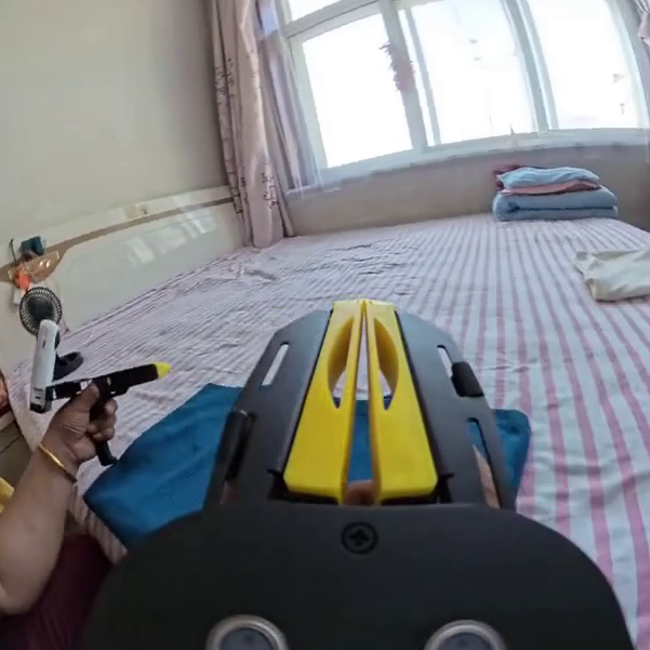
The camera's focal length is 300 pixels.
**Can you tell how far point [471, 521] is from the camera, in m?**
That's 0.046 m.

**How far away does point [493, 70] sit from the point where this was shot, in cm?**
Depth: 154.3 cm.

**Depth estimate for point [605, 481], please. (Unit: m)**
Looks like 0.214 m.

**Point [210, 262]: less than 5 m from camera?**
Yes.

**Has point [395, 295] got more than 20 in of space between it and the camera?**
Yes.

